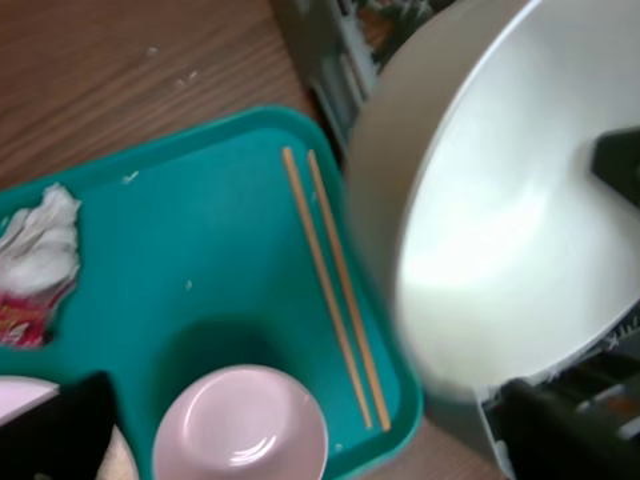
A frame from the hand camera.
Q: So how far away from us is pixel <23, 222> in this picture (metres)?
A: 0.294
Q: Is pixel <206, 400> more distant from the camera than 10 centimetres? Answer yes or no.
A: yes
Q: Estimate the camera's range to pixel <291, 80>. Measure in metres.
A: 0.363
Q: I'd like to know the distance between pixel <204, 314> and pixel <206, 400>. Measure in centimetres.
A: 6.6
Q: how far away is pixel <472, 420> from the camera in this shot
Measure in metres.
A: 0.297
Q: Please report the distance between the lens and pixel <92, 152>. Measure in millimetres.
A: 330
